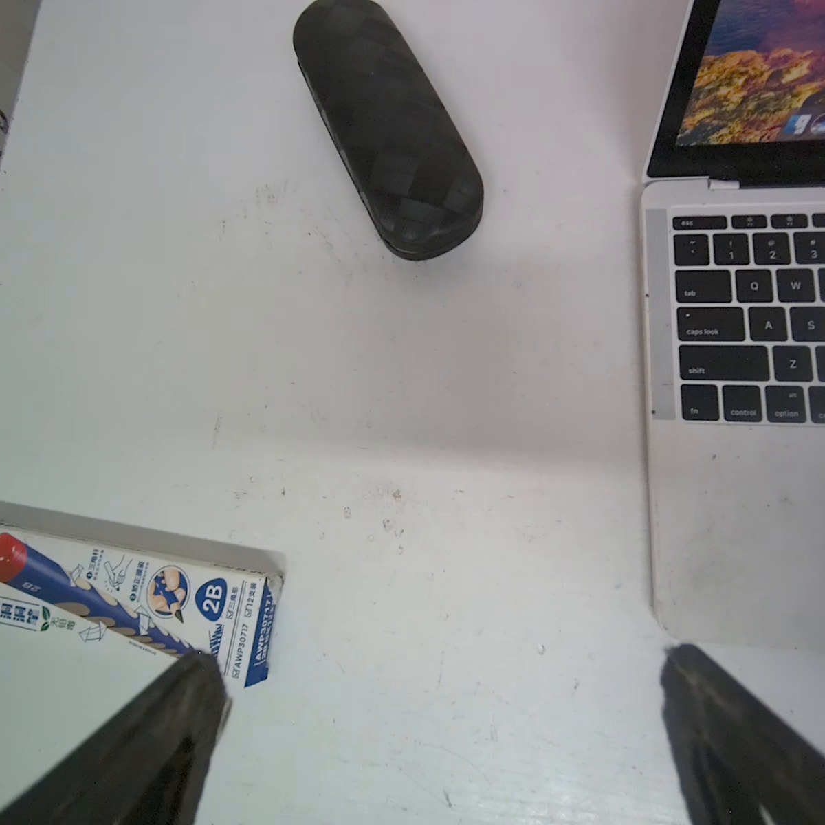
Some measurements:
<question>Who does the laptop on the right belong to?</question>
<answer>I can't tell from the photo who owns the laptop.</answer>
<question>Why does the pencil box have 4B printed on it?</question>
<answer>It actually says 2B, not 4B.</answer>
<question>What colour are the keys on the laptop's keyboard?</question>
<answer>The laptop's keys are black.</answer>
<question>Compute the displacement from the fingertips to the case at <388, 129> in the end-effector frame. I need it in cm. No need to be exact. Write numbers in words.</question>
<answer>left three centimetres, then up ten centimetres, then forward twenty-one centimetres</answer>
